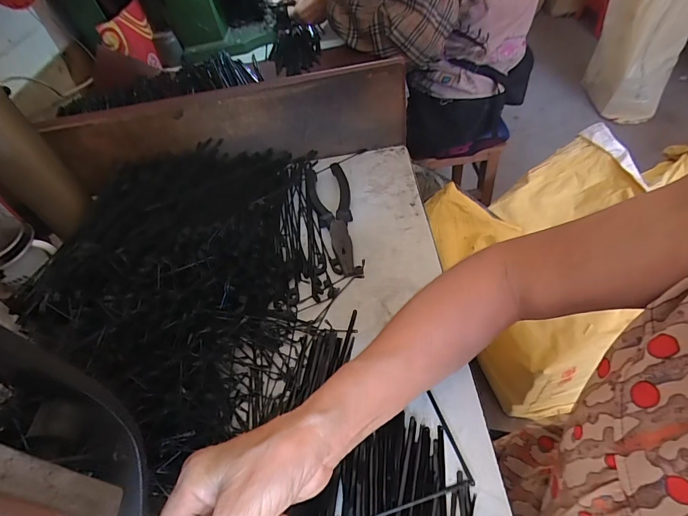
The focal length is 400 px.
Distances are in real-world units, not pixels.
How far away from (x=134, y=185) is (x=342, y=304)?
1.059 feet

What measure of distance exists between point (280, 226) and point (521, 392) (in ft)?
2.245

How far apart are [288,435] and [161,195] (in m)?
0.368

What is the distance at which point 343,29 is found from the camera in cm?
80.7

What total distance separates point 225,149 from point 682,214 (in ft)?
1.699

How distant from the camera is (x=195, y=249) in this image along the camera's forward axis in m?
0.409

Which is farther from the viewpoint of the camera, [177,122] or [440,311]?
[177,122]

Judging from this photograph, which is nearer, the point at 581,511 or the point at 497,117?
the point at 581,511

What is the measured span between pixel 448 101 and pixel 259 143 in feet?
1.750

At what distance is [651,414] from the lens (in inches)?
8.02

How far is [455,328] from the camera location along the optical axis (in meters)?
0.289

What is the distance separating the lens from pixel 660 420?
0.654ft

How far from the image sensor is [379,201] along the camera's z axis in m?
0.499

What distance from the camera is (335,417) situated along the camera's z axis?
23.7cm

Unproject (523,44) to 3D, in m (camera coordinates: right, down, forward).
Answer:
(0.387, -0.461, 0.852)

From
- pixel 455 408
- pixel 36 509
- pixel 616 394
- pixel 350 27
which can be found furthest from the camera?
pixel 350 27

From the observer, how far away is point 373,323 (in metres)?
0.388

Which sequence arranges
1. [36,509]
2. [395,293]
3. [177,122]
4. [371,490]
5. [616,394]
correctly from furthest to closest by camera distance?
[177,122] > [395,293] > [371,490] > [616,394] > [36,509]

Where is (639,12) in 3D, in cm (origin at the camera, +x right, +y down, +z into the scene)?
(107.2, -89.2, 143.6)

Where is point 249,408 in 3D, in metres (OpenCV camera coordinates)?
(-0.084, 0.133, 0.349)

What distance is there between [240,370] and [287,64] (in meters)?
0.663

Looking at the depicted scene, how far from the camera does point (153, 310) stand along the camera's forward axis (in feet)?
1.186

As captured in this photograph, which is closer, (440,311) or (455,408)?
(440,311)
